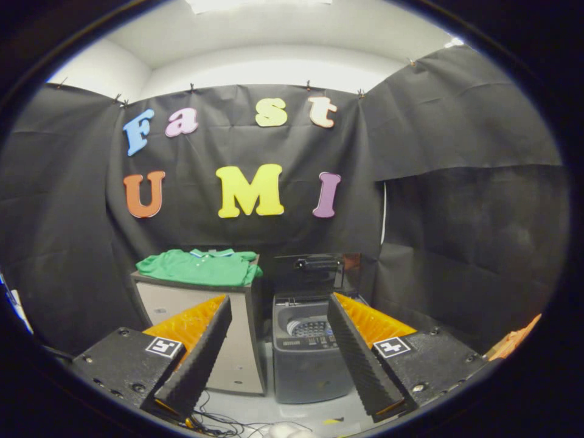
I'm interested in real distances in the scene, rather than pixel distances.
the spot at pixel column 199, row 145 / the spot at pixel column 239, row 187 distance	39.0 cm.
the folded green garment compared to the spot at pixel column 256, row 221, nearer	The folded green garment.
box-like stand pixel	column 238, row 340
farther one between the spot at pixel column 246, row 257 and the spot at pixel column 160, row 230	The spot at pixel column 160, row 230.
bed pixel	Not in the image.
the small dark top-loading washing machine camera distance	48.7 cm.
